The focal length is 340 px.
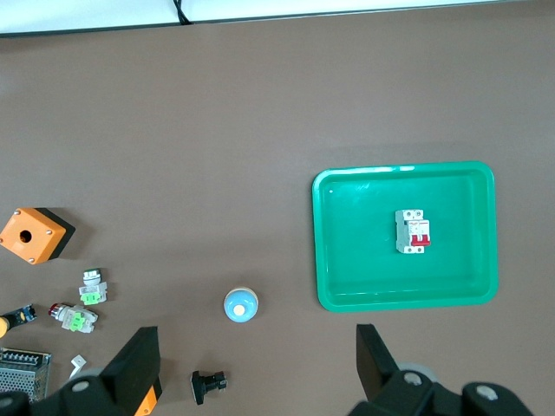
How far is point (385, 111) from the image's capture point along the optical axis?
632 mm

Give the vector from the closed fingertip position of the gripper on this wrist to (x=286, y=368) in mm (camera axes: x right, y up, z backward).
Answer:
(25, -250, -485)

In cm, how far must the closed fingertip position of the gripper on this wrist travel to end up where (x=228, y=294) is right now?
48.4

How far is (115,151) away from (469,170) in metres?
0.663

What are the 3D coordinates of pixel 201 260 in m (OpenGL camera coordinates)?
(-0.149, -0.098, -0.642)

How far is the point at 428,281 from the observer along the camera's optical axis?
64.1 cm

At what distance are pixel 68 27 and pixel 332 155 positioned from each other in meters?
0.550

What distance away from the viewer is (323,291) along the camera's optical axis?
61.4 cm

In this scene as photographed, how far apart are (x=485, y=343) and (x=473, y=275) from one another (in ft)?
0.450

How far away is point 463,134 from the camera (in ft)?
2.076

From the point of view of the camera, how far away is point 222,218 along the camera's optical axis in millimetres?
639

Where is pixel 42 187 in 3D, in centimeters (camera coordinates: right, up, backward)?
(-45.6, 4.2, -63.8)

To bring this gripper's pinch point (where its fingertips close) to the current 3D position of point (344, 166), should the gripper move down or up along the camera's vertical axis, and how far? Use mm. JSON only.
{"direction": "up", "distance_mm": 140}

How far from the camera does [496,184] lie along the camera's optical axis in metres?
0.635

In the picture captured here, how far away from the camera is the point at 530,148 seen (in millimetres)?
633

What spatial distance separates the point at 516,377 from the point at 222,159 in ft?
2.325

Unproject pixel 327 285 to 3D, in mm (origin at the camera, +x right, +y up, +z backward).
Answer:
(88, -141, -621)

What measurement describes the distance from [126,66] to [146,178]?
215 mm

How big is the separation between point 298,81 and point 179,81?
22.4 cm

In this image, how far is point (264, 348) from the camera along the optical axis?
0.648m

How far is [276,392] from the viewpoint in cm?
65.1

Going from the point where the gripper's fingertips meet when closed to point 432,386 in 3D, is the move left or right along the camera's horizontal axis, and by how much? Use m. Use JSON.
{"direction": "right", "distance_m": 0.057}
